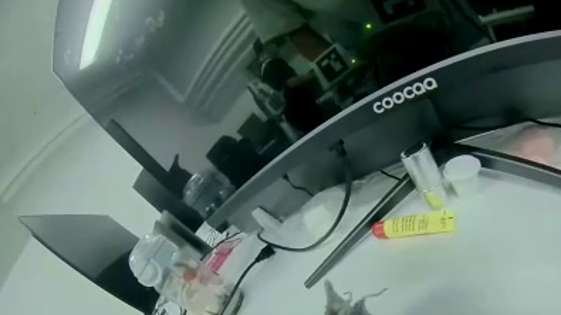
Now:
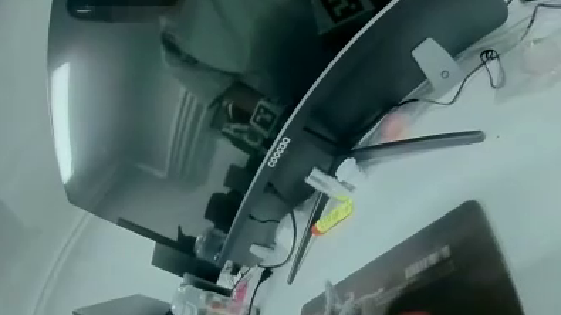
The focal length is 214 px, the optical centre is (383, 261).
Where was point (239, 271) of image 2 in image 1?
[226, 230]
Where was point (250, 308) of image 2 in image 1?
[234, 290]
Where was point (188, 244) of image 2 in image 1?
[179, 182]
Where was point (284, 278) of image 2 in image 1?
[302, 274]
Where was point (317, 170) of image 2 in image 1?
[426, 152]
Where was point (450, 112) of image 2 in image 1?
out of view
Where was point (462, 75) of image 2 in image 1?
out of view
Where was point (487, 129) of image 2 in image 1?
out of view
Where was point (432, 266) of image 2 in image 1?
out of view
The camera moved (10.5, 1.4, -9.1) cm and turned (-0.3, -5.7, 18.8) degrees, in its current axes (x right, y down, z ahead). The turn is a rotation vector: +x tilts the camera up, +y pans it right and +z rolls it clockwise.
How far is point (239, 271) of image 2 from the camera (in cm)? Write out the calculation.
Same point in image 1: (226, 230)
Lens distortion: too large to triangulate
Depth by eye: about 78.2 cm
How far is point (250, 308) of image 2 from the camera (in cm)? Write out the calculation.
Same point in image 1: (234, 290)
Lens distortion: too large to triangulate
Depth by eye: about 41.5 cm
